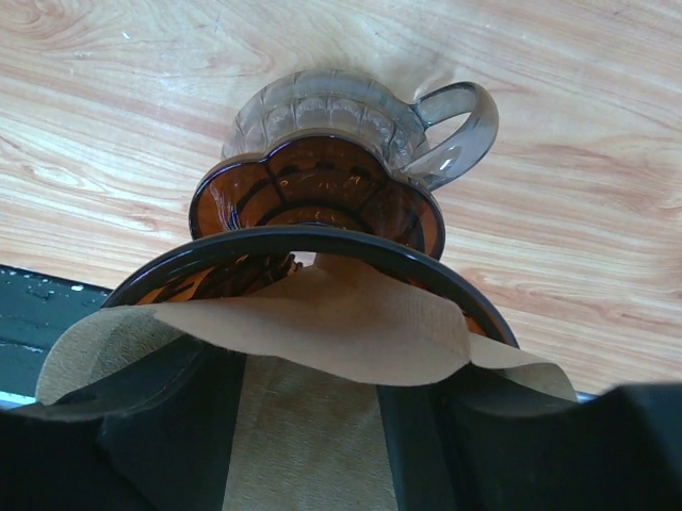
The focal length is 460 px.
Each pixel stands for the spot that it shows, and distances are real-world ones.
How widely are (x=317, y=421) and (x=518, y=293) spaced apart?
0.21 metres

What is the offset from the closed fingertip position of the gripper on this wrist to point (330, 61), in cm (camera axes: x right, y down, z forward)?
(1.0, -11.4, 7.9)

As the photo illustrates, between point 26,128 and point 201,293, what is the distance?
0.687ft

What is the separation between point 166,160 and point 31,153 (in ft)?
0.26

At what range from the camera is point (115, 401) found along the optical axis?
0.213ft

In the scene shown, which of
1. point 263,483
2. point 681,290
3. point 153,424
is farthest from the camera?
point 681,290

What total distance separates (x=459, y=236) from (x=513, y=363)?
204mm

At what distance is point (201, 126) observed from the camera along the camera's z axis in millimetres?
242

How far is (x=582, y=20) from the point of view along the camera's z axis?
222 mm

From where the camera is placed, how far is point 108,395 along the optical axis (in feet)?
0.23

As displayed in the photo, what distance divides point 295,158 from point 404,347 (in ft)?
0.27

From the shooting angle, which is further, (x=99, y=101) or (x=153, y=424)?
(x=99, y=101)

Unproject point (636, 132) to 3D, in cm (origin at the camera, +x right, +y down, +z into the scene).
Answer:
(15.7, -6.6, 25.0)

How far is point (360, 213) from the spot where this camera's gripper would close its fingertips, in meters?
0.04

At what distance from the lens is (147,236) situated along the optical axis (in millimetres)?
277

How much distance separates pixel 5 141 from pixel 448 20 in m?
0.24

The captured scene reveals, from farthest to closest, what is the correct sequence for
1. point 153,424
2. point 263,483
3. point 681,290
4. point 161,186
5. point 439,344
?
point 681,290 > point 161,186 > point 263,483 > point 439,344 > point 153,424

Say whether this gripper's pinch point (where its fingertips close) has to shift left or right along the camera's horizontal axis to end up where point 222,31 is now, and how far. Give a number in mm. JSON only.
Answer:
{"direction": "left", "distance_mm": 43}

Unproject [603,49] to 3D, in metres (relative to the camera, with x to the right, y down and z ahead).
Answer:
(0.128, -0.101, 0.228)

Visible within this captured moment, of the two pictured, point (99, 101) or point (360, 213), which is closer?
point (360, 213)

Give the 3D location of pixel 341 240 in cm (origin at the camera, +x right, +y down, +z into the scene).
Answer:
(0.0, -0.3, 9.0)

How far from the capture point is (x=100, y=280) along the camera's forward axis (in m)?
0.29

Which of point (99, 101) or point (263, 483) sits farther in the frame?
point (99, 101)

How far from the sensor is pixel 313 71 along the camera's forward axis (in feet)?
0.74

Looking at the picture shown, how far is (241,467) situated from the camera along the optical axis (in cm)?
13.1

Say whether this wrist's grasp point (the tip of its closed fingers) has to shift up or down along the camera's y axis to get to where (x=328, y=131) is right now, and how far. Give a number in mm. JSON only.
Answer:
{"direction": "up", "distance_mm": 57}

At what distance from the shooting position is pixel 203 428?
9.4cm
